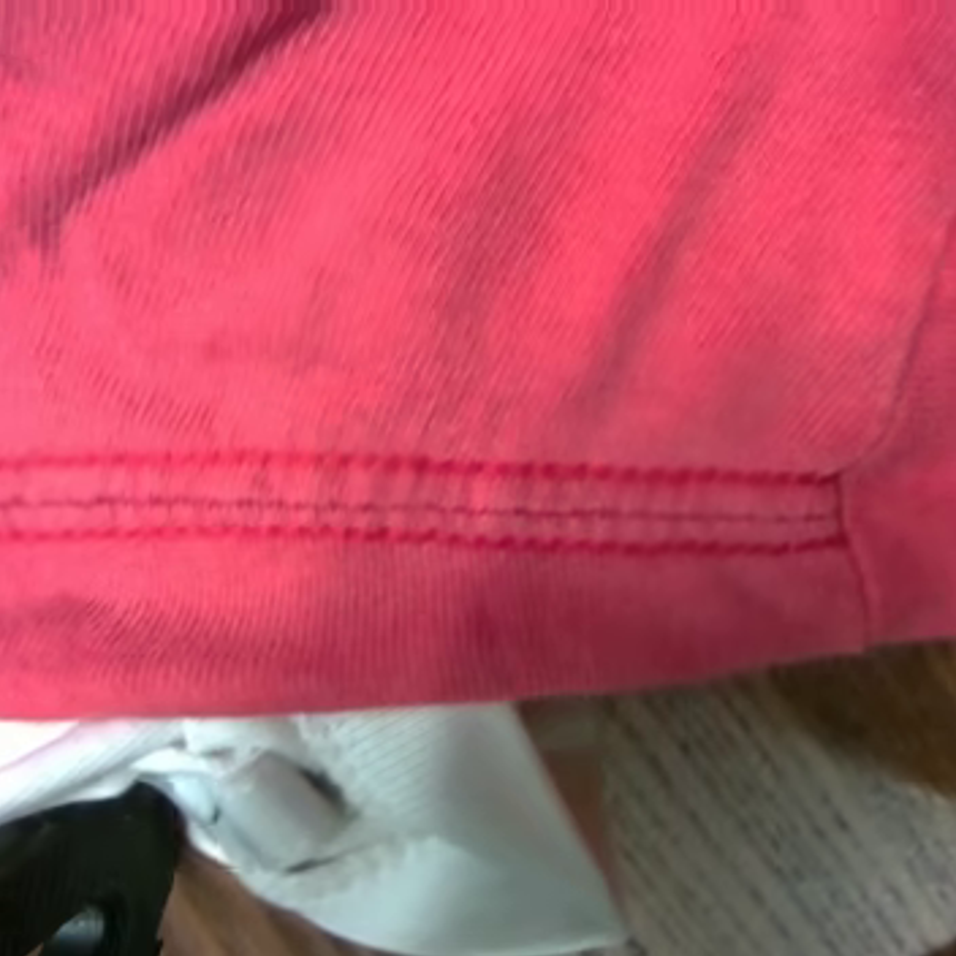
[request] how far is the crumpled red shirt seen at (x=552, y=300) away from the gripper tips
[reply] 5.4 centimeters
